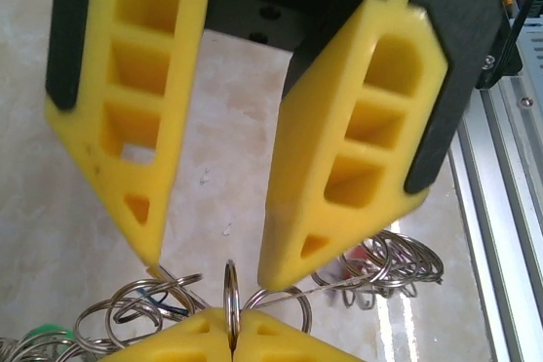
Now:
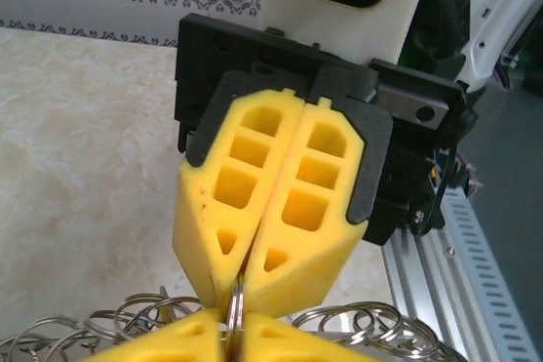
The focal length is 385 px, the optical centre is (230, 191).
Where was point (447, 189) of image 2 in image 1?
[528, 19]
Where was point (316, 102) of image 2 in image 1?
moved
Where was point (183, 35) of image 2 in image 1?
moved
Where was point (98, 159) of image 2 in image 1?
hidden
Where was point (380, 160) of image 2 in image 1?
moved
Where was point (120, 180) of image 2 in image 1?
hidden
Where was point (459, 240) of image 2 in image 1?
[539, 86]
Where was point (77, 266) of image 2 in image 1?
hidden
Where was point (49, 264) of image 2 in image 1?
[62, 174]
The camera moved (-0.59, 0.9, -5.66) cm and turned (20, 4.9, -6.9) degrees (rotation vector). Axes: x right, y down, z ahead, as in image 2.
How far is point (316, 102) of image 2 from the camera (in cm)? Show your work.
In image 1: it moved, so can't triangulate
Depth ≈ 11.1 cm
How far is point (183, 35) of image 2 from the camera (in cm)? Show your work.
In image 1: it moved, so can't triangulate
Depth ≈ 13.4 cm
